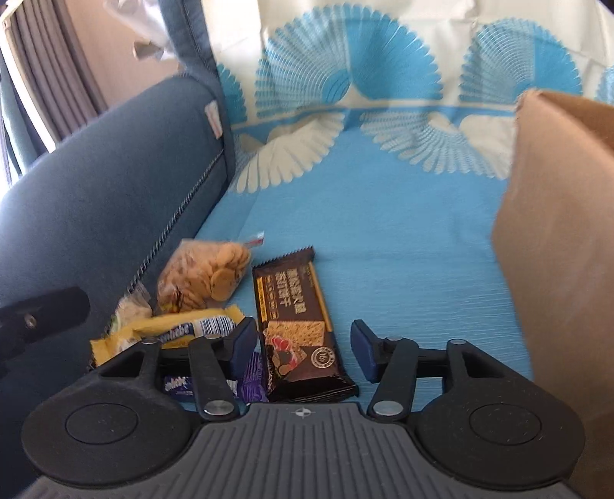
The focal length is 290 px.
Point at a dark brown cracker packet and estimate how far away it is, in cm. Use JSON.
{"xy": [303, 369], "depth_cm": 15.9}
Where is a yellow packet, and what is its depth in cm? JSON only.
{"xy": [105, 349], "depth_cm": 15.0}
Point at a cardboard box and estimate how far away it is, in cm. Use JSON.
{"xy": [536, 243], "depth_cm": 12.9}
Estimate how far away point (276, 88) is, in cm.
35.4
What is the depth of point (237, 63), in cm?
34.8
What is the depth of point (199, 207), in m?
0.332
